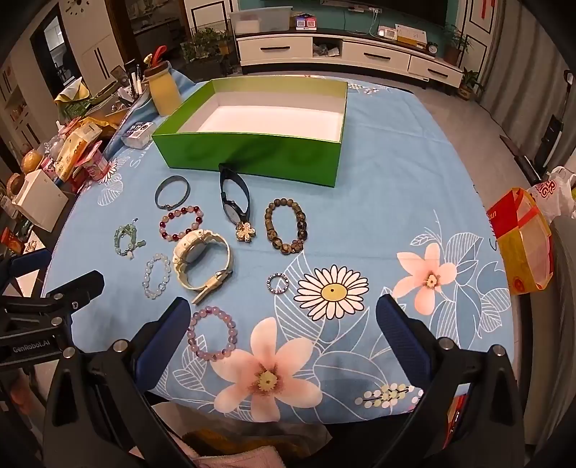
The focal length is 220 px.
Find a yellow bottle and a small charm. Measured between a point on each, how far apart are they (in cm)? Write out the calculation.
Yellow bottle: pixel (166, 98), depth: about 40.7 cm
Small charm: pixel (283, 277), depth: about 22.8 cm
Offset across the image: about 46.9 cm
Depth offset = 40.7 - 22.8 = 17.9 cm
Distance = sqrt(offset across the image^2 + depth offset^2) = sqrt(46.9^2 + 17.9^2) = 50.2 cm
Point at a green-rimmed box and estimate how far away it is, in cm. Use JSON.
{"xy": [280, 127], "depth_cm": 35.9}
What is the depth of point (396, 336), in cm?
8.1
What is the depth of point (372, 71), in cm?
143.5
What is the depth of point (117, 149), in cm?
38.7
